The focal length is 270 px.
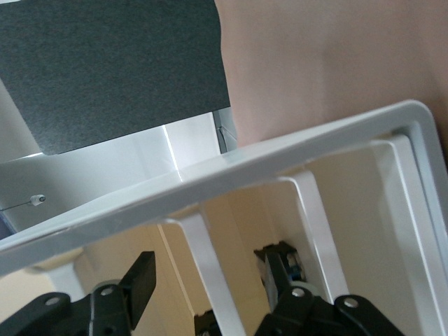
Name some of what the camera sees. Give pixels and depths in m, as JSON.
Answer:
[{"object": "white divider bar", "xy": [210, 280], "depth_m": 0.143}]

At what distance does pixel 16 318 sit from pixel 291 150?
13.2 centimetres

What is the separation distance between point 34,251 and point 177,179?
0.239 feet

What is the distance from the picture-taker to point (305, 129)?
32.3cm

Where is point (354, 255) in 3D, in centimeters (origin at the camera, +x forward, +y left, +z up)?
(25.4, -12.0, -8.0)

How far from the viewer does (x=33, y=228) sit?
7.59 inches

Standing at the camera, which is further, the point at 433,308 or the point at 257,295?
the point at 257,295

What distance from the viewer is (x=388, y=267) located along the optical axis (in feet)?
0.710

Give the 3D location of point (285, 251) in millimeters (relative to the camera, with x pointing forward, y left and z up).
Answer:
(222, -48, -66)

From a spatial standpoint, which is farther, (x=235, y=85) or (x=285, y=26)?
(x=235, y=85)

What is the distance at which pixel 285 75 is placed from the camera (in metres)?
0.332

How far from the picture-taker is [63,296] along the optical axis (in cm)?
10.6

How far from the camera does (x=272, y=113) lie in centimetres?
40.1

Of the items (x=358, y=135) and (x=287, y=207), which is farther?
(x=287, y=207)

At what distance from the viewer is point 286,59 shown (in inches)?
12.47

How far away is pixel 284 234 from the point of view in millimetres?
234

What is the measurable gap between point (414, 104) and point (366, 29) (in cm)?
7.7

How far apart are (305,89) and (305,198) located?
185 mm
